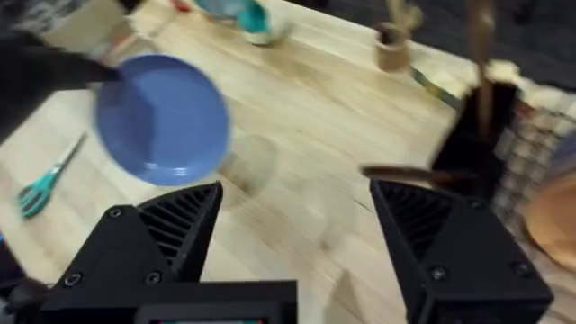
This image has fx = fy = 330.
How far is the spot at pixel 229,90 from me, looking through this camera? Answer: Around 68.9 centimeters
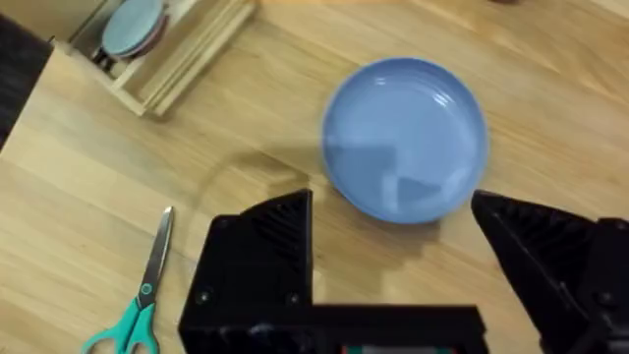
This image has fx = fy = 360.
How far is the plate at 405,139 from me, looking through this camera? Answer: Around 40.8 centimeters
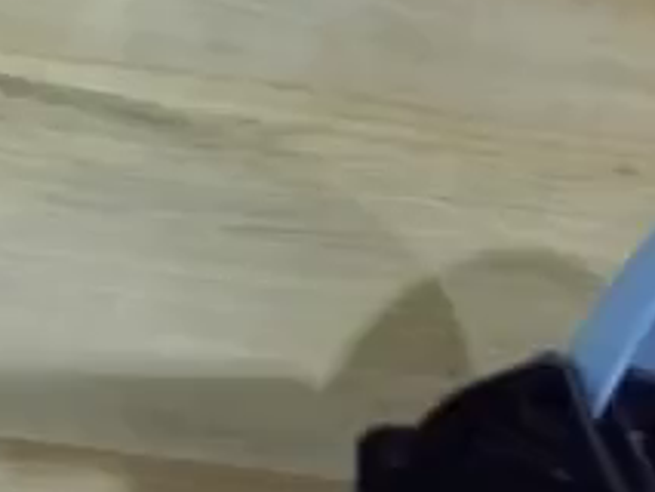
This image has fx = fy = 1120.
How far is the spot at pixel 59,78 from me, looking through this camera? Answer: Around 44.5 centimeters
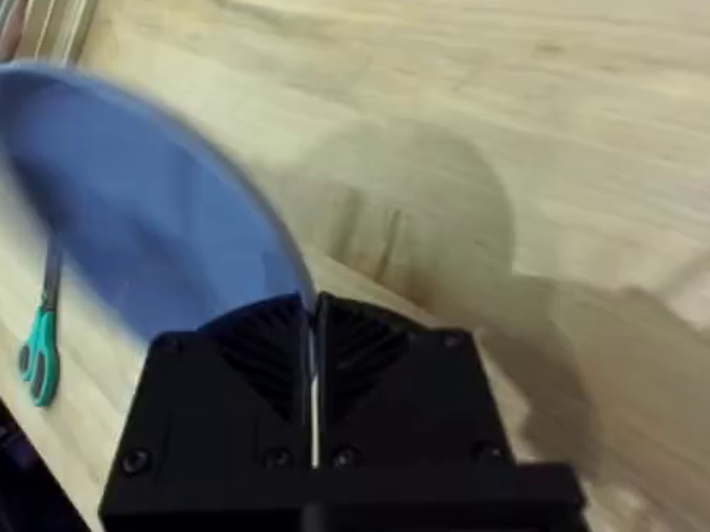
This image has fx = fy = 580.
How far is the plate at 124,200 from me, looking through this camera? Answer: Around 21.2 centimeters
